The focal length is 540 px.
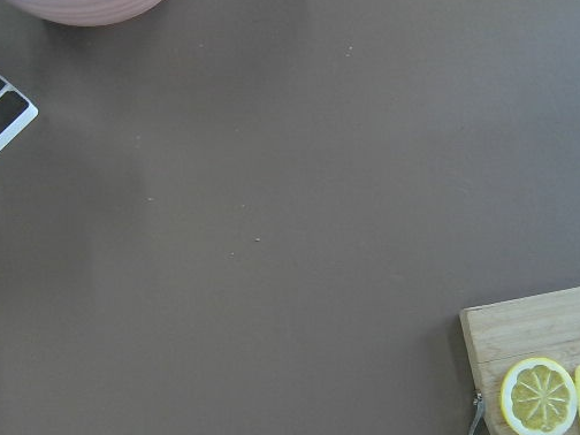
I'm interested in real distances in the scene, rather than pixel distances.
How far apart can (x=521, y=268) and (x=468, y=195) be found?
0.072 m

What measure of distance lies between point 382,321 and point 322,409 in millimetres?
79

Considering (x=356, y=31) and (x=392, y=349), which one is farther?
(x=356, y=31)

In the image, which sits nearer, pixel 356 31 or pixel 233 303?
pixel 233 303

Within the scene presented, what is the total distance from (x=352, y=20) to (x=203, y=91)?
0.146 meters

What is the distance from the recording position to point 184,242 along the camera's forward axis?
1.368 feet

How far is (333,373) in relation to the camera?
400 mm

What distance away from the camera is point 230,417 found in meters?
0.389

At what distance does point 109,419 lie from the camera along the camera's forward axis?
38.4cm

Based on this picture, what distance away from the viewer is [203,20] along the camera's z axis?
46.2 centimetres

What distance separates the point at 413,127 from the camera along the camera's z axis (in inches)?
17.74

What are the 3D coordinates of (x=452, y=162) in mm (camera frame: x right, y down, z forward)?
(136, -46, 445)

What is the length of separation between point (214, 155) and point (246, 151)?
0.086 feet

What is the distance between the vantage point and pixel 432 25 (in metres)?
0.474

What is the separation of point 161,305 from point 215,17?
24.7 cm

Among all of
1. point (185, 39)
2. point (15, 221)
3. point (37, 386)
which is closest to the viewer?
point (37, 386)

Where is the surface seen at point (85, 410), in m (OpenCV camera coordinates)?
(-0.147, 0.139, 0.384)

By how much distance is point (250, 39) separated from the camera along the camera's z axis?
461mm

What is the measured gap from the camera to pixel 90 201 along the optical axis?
420mm

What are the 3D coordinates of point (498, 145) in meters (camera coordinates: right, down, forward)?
(0.177, -0.061, 0.451)

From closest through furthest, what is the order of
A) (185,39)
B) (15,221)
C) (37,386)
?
(37,386) → (15,221) → (185,39)

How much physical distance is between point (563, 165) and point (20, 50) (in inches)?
18.26

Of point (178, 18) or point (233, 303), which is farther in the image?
point (178, 18)
